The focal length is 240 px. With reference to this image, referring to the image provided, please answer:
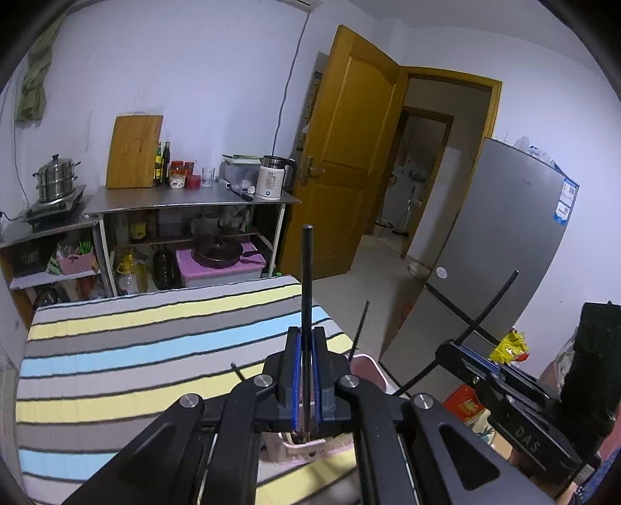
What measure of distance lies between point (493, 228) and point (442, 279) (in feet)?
1.161

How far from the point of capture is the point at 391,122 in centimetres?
154.7

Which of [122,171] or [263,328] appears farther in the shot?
[122,171]

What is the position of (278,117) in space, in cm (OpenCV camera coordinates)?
(-20.6, -108.2, 141.8)

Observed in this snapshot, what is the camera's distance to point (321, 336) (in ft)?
0.365

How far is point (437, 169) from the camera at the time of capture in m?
2.380

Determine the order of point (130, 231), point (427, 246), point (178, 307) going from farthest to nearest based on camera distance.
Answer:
point (427, 246) > point (130, 231) > point (178, 307)

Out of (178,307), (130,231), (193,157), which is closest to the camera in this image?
(178,307)

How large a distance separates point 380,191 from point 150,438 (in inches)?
139.30

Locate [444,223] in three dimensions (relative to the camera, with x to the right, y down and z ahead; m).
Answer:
(1.630, -0.571, 2.469)

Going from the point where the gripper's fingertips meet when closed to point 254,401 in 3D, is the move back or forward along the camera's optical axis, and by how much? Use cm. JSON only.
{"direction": "back", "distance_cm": 6.2}

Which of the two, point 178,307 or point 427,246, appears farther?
point 427,246

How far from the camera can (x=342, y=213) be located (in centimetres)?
180.6

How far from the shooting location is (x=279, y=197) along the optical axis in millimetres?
1292

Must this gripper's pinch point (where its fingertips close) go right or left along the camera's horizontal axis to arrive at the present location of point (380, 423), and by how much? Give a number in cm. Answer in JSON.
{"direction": "right", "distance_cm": 2.2}

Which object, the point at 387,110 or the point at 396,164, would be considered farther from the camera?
the point at 396,164

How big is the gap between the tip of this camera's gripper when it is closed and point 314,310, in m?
0.463

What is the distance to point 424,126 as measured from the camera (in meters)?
2.589

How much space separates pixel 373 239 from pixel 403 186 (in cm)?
113.1

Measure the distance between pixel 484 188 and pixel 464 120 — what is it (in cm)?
210.5

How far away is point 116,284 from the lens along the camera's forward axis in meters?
1.051

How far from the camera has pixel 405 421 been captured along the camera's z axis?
61 millimetres

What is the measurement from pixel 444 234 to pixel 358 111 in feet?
6.087

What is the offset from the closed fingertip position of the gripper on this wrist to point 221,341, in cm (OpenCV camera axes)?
(-17.3, 10.4, 31.0)

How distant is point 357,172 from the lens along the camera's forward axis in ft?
5.430

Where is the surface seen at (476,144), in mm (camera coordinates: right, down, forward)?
(1892, -1419, 1885)

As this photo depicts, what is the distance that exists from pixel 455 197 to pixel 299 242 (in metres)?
1.977
